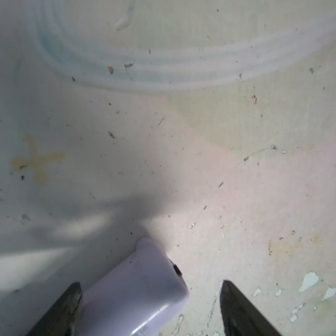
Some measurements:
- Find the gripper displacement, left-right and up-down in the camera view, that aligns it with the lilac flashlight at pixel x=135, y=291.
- Left by 0.7 cm / down by 0.2 cm.
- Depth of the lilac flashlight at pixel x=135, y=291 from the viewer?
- Approx. 9.4 cm.
